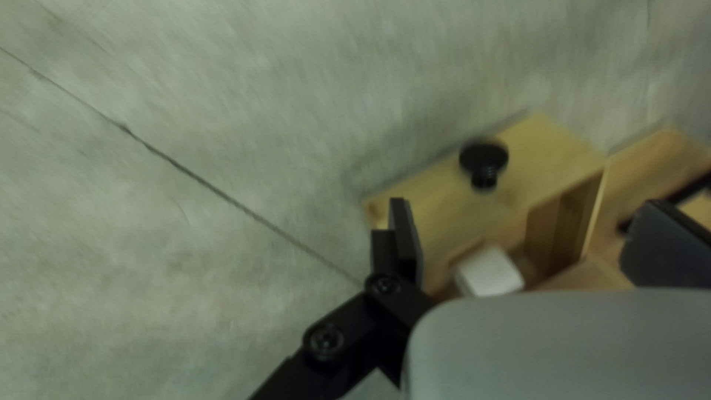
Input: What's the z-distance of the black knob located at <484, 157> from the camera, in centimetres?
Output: 24.9 centimetres
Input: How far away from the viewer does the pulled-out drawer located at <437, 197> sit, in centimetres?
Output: 26.9 centimetres
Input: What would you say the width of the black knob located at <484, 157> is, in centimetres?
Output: 2.8 centimetres
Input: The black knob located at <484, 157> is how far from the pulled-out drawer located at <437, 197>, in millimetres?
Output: 41 millimetres
